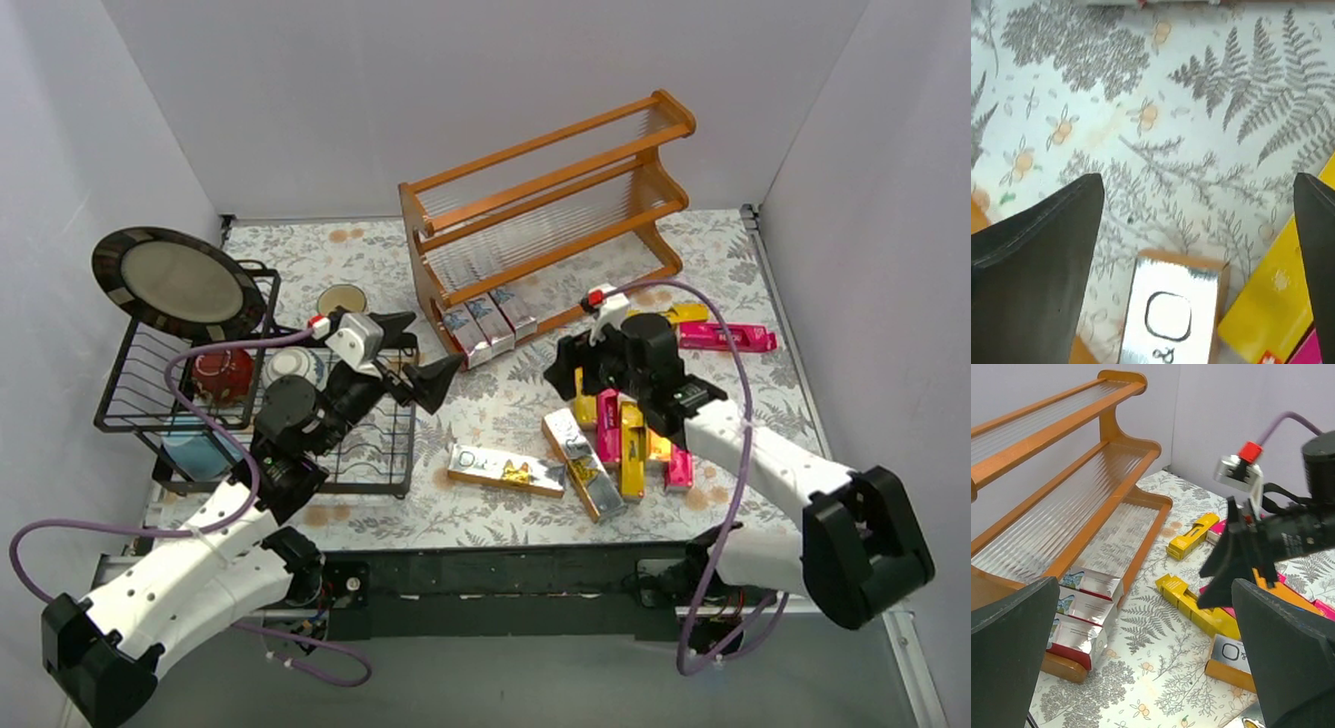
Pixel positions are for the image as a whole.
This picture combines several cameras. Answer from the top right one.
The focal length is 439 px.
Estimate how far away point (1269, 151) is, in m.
0.267
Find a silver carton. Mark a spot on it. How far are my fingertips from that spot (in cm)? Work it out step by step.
Where the fingertips would meet: at (1196, 183), depth ≈ 14.9 cm
Silver carton: at (1166, 323), depth ≈ 21.9 cm
Ahead = object depth − fingertip depth = 21.9 − 14.9 = 7.0 cm
Right of the fingertips ≈ -1.6 cm
Down from the fingertips ≈ 8.0 cm
Total distance = √(ahead² + right² + down²) = √(7.0² + (-1.6)² + 8.0²) = 10.7 cm
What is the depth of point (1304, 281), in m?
0.214
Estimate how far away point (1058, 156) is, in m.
0.295
